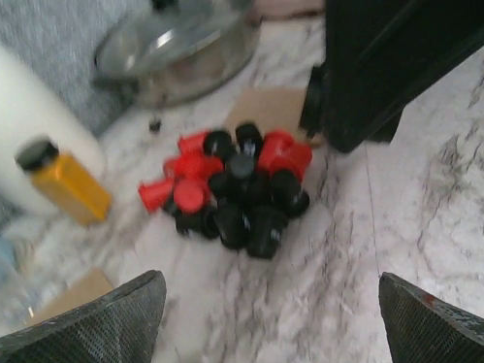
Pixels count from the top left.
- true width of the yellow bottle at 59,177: 5cm.
